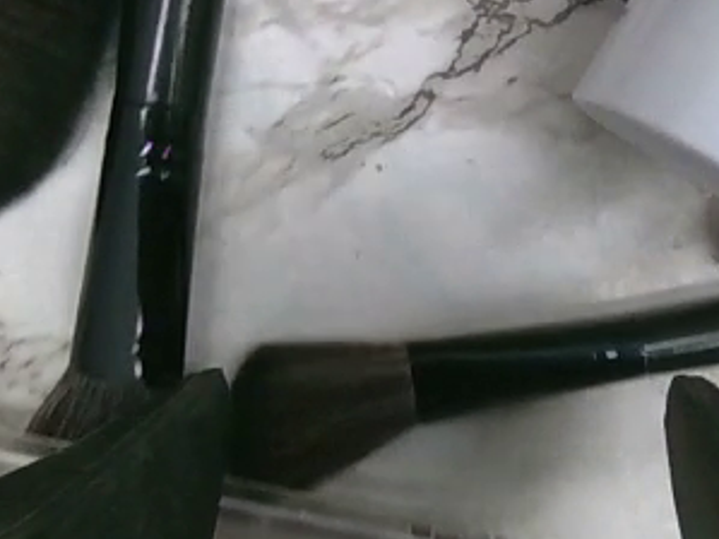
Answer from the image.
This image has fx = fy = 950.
The camera's distance to point (405, 51) is greater than its distance to point (679, 496) by 22 mm.
The camera's distance to point (385, 460) is greater than its distance to point (696, 167) by 36 mm.
Point (438, 261) appears at a camera distance of 165 mm.
The distance between the camera and point (657, 424) comes out to 172 mm.
The estimated depth of point (515, 352) from the camera is 161 mm.
